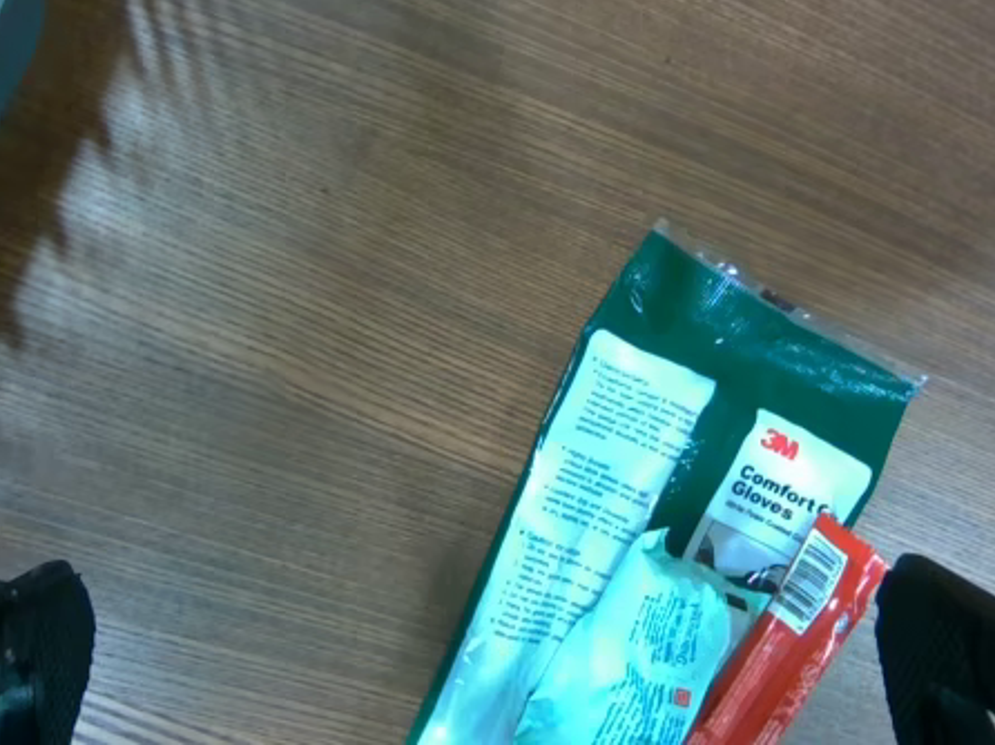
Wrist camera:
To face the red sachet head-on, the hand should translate 3.8 inches right and 4.8 inches down.
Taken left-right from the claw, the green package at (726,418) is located 3.3 inches right.
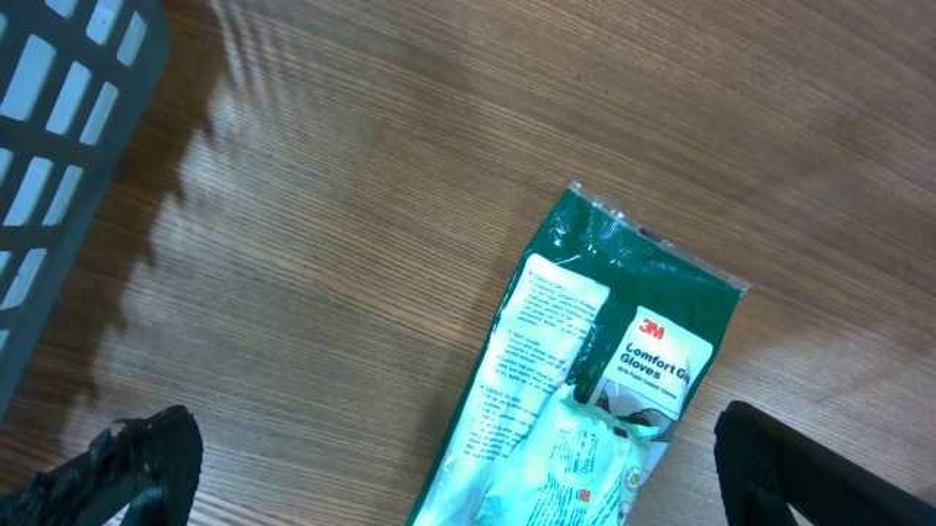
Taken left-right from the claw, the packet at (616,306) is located 3.3 inches right.
